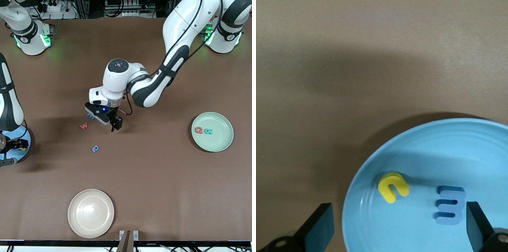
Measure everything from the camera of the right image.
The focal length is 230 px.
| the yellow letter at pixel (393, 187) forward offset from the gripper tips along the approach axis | 0.040m |
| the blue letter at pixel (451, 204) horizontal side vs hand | right |
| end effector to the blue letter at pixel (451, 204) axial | 0.039m |
